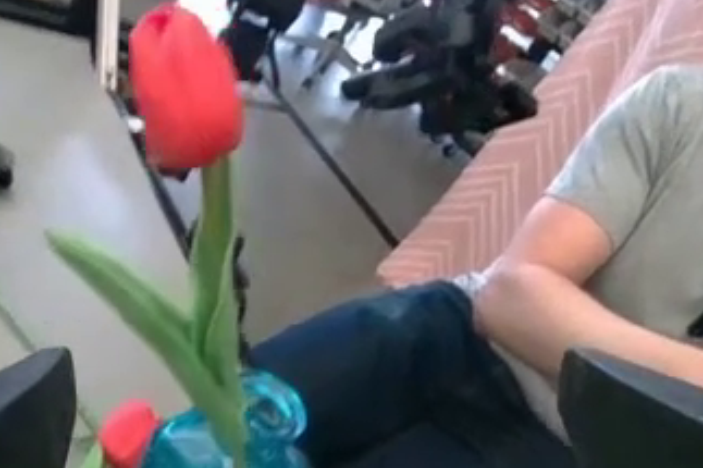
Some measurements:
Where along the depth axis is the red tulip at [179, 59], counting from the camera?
It's 0.202 m away.
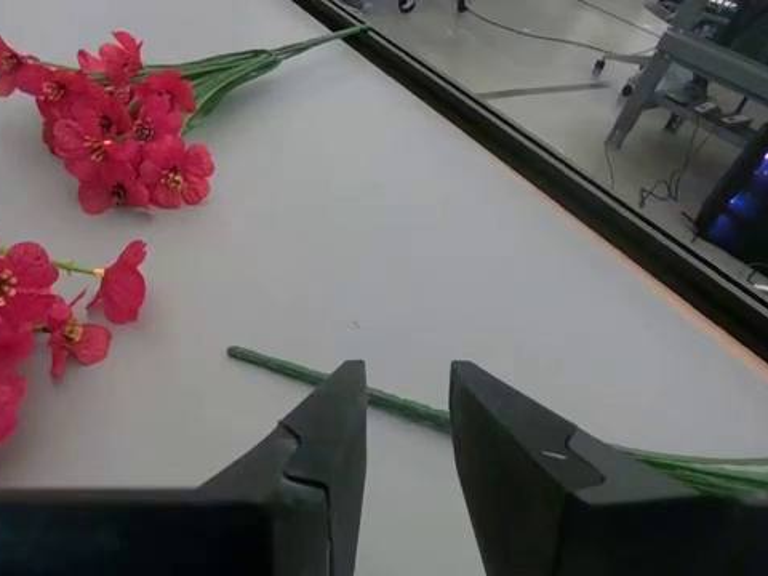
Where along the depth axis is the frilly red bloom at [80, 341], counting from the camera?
It's 0.179 m away.
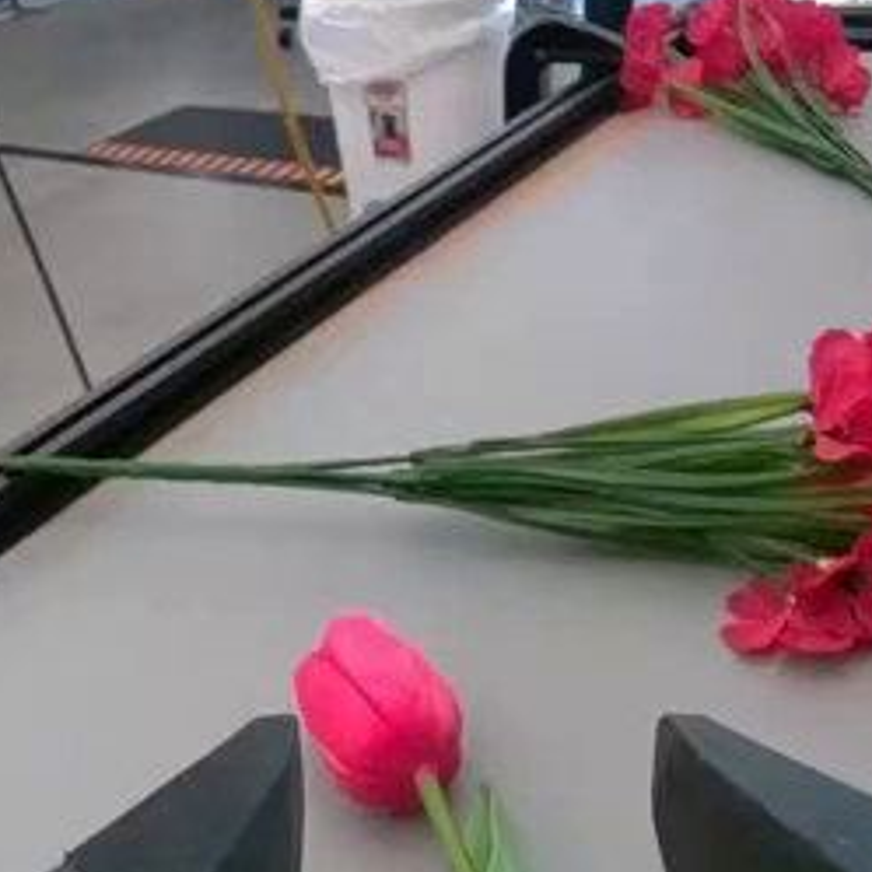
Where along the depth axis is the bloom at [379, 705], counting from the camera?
It's 0.235 m away.
